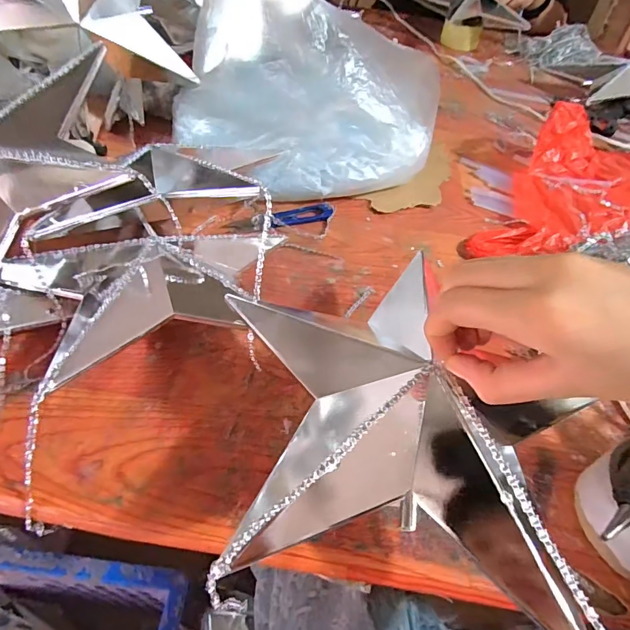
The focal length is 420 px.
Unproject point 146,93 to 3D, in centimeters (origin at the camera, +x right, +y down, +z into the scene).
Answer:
(-22.9, -30.1, 57.2)

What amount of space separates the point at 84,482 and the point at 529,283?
284 mm

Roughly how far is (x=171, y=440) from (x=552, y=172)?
584 mm

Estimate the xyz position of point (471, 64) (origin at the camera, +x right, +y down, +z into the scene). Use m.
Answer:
(0.332, -0.531, 0.893)

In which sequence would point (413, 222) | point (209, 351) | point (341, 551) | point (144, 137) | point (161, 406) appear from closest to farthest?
point (341, 551) → point (161, 406) → point (209, 351) → point (413, 222) → point (144, 137)

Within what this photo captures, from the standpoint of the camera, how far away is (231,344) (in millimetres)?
356

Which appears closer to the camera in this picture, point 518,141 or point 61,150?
point 61,150

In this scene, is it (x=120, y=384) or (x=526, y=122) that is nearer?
(x=120, y=384)

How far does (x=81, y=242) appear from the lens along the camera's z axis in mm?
403

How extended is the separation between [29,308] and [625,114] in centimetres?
100.2

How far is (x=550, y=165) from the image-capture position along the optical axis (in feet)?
1.890

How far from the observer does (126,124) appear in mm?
559

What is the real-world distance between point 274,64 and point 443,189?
0.256m

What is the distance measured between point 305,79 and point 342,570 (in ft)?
1.421

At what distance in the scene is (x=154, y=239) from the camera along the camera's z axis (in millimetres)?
334

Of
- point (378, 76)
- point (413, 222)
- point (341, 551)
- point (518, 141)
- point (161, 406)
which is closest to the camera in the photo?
point (341, 551)

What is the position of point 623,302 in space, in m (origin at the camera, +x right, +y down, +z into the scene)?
(0.111, -0.004, 0.151)

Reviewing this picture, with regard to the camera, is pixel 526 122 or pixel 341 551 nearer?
pixel 341 551

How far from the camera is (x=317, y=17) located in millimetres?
410

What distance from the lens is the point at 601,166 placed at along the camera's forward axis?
2.019 feet

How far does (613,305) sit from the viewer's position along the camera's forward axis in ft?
0.493

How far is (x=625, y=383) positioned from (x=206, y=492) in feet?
0.786

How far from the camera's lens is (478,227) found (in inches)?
19.48
